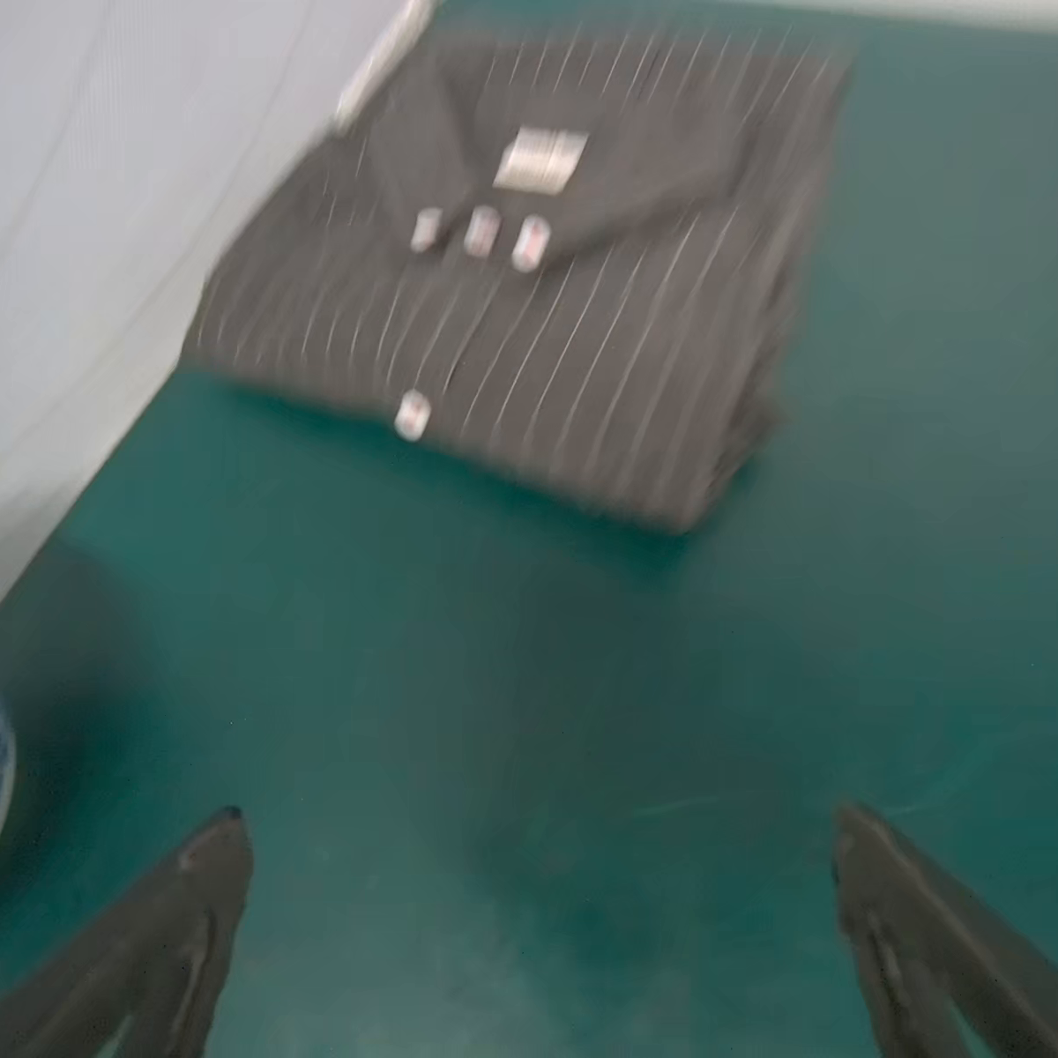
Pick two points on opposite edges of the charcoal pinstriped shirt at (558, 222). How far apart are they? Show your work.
Real size ~ 23.0 cm
Edge pixels: (325, 140), (797, 307)
Size in pixels = sqrt((797 - 325)**2 + (307 - 140)**2) = 501 px
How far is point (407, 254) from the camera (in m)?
0.247
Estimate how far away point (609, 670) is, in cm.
19.6
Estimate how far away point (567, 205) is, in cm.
24.0
